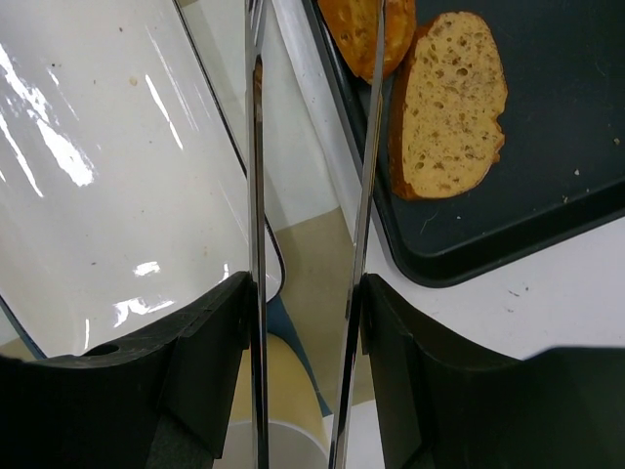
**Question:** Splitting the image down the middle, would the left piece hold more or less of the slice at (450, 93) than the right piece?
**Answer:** Less

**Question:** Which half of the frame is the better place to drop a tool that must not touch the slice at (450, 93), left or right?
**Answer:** Left

